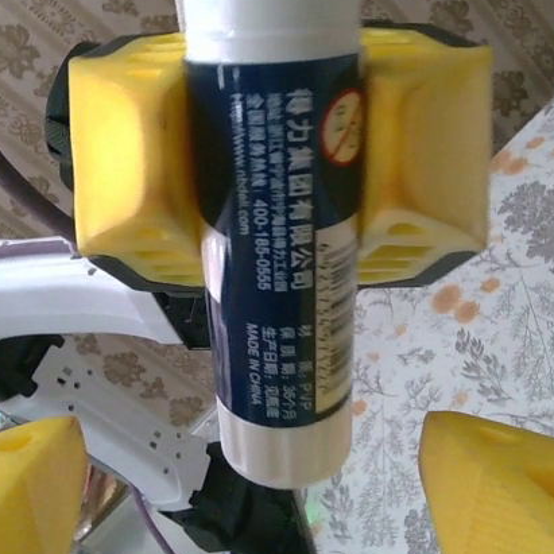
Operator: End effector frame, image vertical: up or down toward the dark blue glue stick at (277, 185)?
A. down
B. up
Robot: B
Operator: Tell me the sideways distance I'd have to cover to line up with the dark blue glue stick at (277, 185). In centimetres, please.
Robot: Right by 0.3 cm
